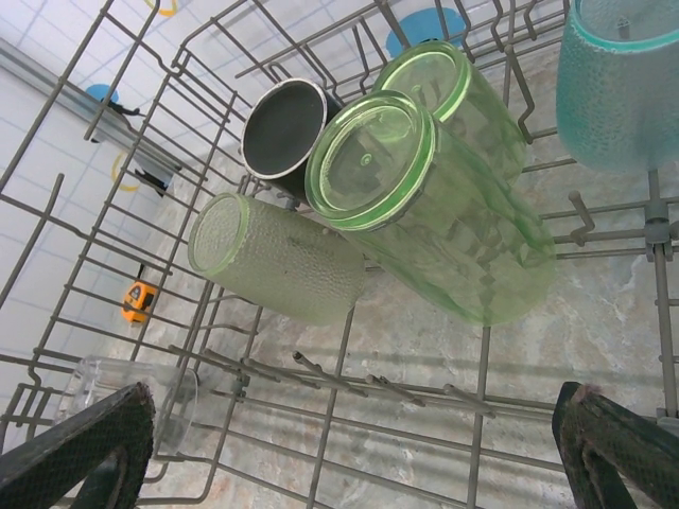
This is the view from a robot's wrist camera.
If something were placed exactly halfway between the smooth green cup at (424, 202) and the black mug, would it appear to the left of the smooth green cup at (424, 202)?
Answer: yes
To correct an aim that landed on the black mug when the smooth green cup at (424, 202) was the target, which way in the image should it move, right or left?
Answer: right
